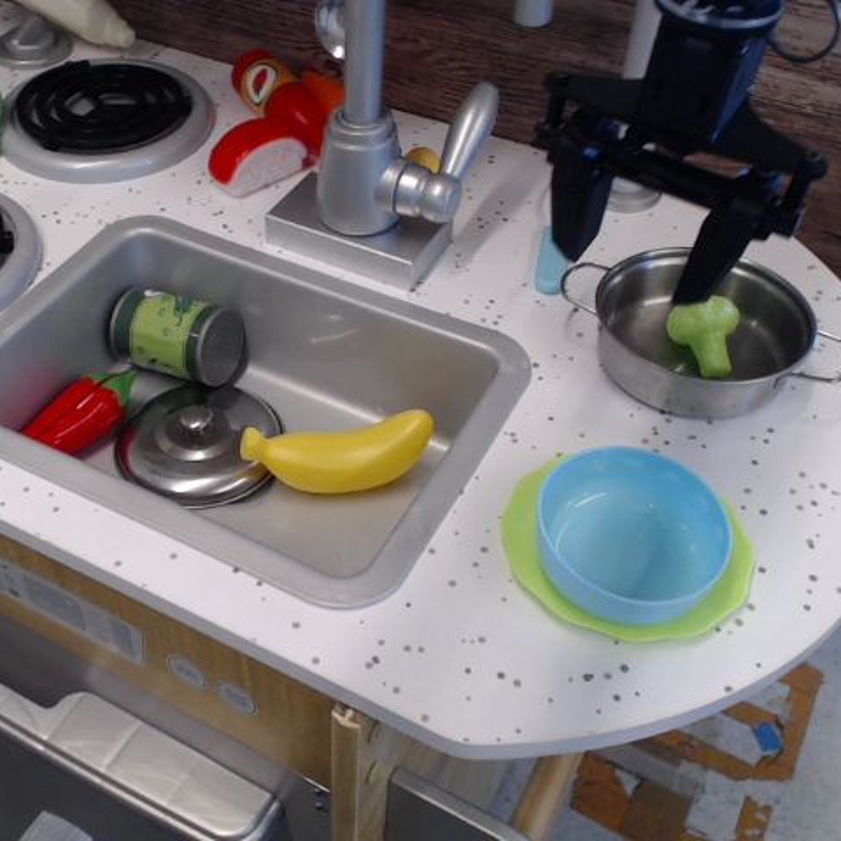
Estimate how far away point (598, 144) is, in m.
0.39
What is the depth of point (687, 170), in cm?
38.3
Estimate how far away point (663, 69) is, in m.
0.35
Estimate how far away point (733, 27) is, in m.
0.33
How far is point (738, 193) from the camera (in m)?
0.37
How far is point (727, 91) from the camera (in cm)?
35.0
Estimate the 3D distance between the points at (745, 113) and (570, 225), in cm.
7.3
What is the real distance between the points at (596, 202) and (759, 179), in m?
0.07
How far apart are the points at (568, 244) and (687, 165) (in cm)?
5.4
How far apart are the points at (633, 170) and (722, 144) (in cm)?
3.6
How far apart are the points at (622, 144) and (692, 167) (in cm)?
2.7
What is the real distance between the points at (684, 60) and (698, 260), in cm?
7.3
